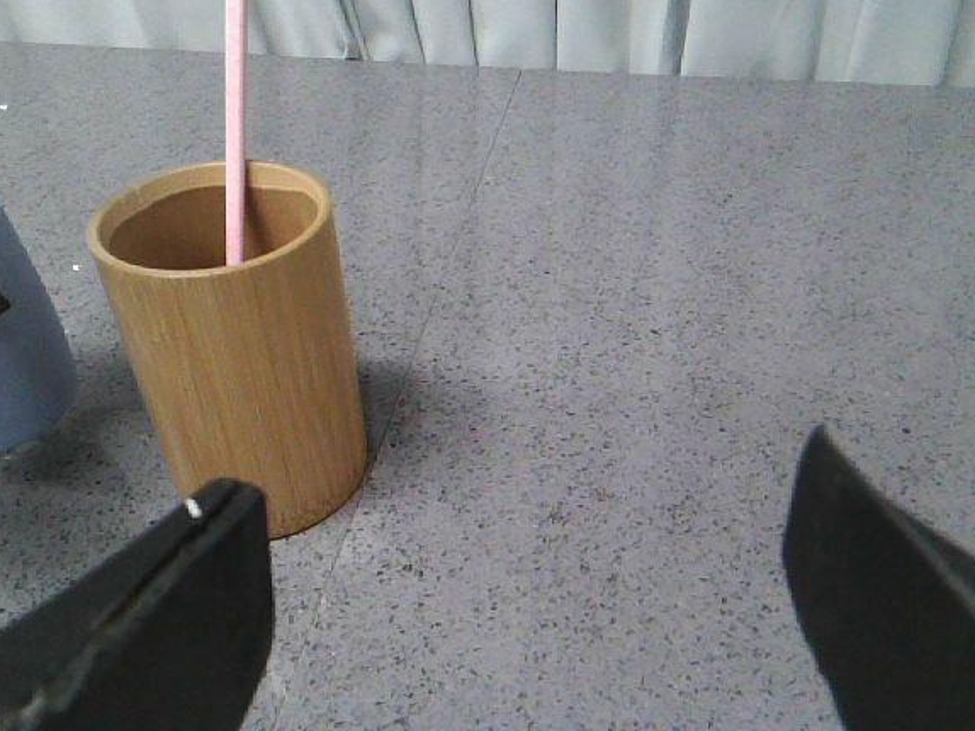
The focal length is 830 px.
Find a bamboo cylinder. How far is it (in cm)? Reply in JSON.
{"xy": [242, 349], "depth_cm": 28.3}
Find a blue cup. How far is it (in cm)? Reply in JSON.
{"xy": [22, 378], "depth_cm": 32.6}
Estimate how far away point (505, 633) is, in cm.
30.6
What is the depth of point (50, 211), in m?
0.552
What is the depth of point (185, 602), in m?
0.091
